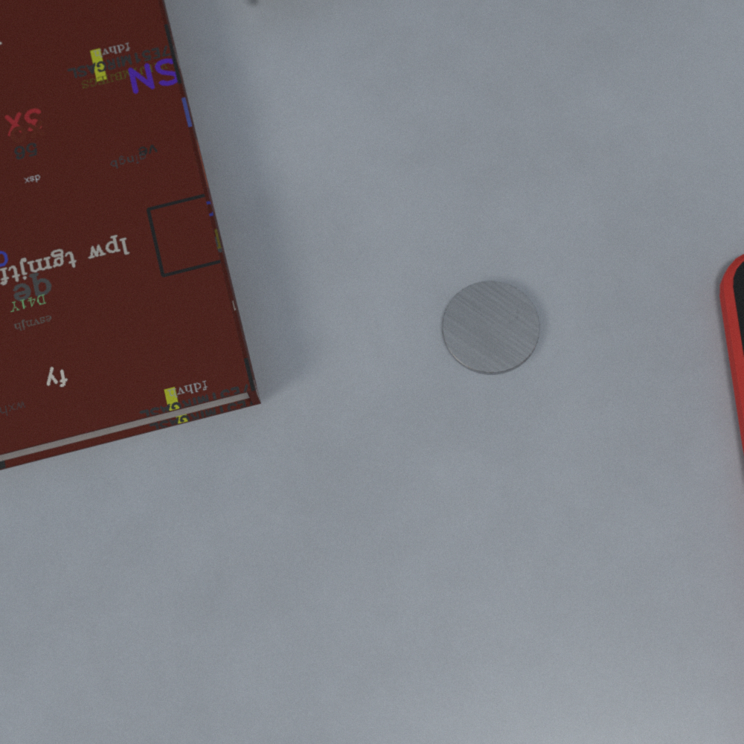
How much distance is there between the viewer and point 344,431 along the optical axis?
339 millimetres

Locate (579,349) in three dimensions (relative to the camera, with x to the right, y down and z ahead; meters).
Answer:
(0.054, -0.006, 0.343)

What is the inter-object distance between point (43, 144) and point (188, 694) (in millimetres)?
147

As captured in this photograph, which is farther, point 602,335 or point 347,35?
point 347,35

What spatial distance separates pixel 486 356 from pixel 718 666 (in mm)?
95

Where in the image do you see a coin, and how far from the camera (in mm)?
(490,327), 343 mm

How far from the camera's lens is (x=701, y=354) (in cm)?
34.1

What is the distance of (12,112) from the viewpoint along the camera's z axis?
35.3cm

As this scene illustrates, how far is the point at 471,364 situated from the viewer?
340 millimetres

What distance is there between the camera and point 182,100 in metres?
0.354

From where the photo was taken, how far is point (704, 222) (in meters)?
0.352

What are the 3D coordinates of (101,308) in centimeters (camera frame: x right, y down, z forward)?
(-6.9, -1.6, 33.6)

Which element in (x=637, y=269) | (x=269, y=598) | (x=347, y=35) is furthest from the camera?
(x=347, y=35)

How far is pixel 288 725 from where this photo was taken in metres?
0.318

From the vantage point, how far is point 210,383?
329 mm

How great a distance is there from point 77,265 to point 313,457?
7.8 centimetres

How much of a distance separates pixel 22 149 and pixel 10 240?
1.02 inches
